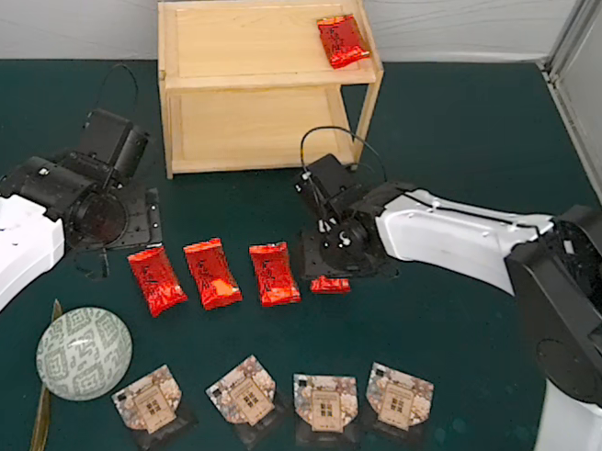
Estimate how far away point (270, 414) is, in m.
0.840
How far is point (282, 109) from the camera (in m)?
1.148
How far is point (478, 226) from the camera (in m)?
0.593
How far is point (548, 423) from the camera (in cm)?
60.8
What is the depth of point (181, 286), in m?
0.934
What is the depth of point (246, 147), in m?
1.102
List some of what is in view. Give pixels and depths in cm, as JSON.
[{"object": "green patterned bowl", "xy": [83, 355], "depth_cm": 88.3}]
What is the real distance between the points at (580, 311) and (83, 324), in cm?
59.9
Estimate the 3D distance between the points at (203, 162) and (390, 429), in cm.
46.2
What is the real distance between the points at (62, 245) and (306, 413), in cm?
44.5
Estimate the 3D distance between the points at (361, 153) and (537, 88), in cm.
41.2
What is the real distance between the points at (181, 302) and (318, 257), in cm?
20.1
